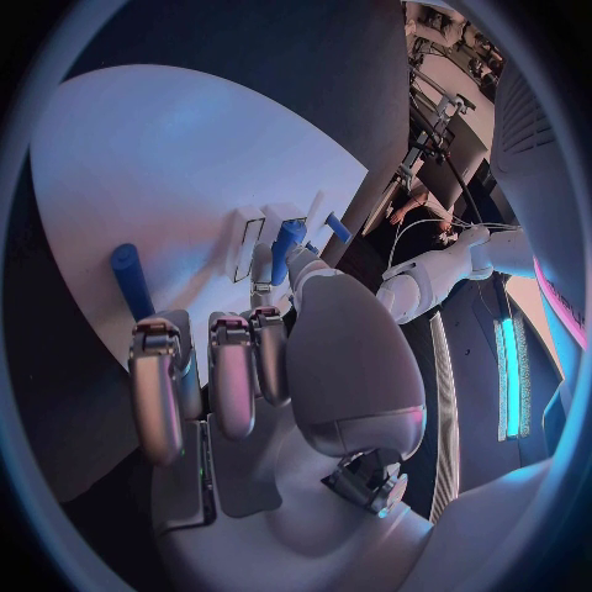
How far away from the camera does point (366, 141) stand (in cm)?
19.4

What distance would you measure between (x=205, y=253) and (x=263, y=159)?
67 millimetres

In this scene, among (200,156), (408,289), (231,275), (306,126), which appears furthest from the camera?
(408,289)

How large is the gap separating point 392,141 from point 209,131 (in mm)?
405

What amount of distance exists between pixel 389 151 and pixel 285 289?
0.362 metres

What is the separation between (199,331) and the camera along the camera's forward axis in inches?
6.53

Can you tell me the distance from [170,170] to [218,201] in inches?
1.45

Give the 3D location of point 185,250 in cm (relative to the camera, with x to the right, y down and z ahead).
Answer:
(-6.9, -2.4, 9.4)

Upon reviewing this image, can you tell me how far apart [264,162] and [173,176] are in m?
0.061

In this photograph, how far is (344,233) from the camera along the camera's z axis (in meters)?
0.229

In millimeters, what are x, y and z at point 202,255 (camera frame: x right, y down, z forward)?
(-65, -23, 110)

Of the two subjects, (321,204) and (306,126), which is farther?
(321,204)

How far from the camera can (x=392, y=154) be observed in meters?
0.335

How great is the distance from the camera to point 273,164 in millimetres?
106

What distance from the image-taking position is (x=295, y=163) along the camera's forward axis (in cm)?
12.1

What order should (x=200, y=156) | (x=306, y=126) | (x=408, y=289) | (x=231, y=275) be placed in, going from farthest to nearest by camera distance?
(x=408, y=289) → (x=231, y=275) → (x=306, y=126) → (x=200, y=156)

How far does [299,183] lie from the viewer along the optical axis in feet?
0.468

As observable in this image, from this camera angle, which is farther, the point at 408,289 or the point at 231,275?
the point at 408,289

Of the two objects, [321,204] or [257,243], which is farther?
[321,204]

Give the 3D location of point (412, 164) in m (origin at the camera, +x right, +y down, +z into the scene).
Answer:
(0.907, -0.788, 0.899)

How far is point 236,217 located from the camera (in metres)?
0.112

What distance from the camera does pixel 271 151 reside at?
0.097m

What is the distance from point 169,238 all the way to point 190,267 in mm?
29
